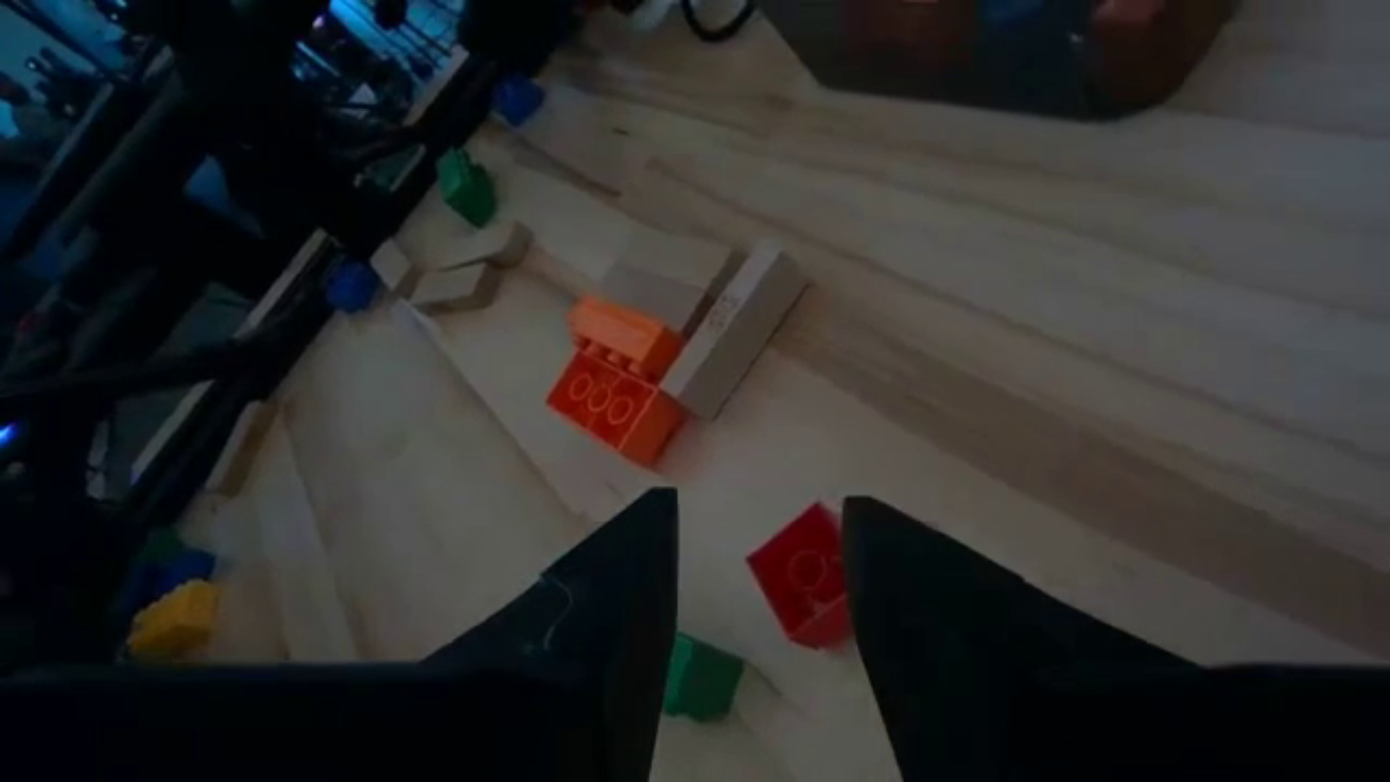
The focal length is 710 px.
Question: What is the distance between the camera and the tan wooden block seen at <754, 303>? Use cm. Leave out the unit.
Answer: 29.2

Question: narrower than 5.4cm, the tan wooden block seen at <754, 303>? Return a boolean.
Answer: true

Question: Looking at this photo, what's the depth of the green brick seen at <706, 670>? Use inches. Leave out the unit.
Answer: 8.9

